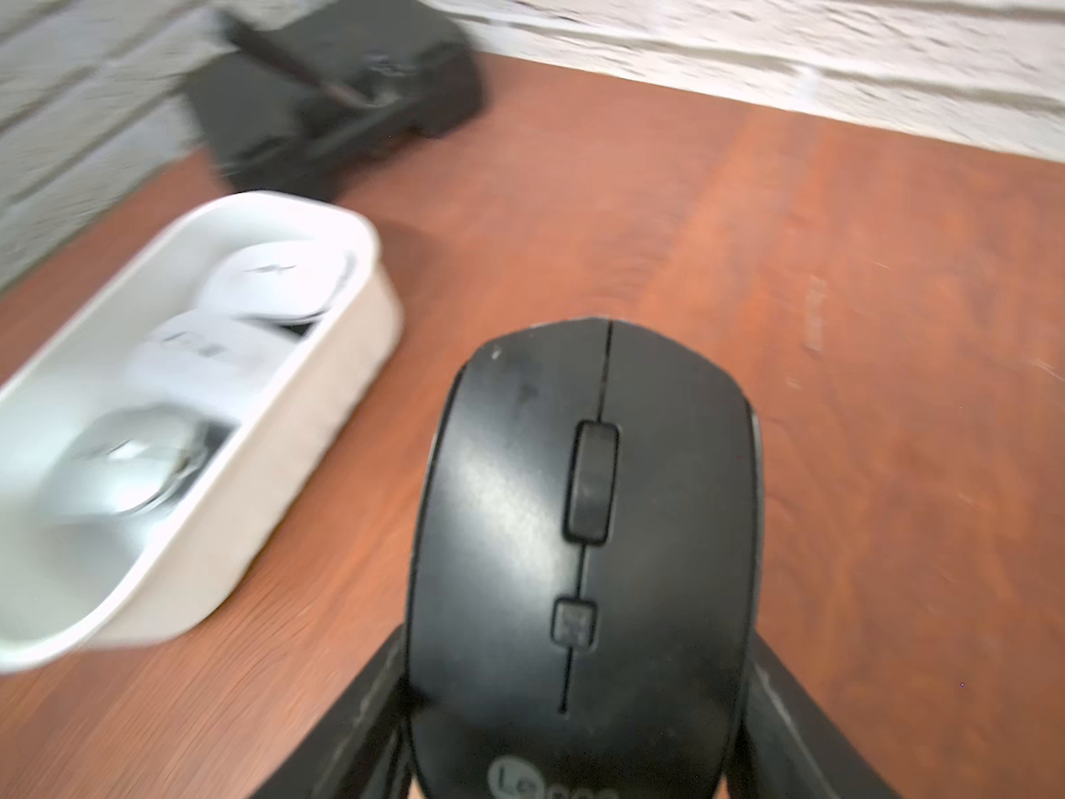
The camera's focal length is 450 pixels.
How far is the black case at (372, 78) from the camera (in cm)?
34.9
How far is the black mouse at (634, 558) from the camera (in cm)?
7.0
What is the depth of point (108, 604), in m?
0.187
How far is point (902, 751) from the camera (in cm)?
17.4
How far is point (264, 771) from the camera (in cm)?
20.0
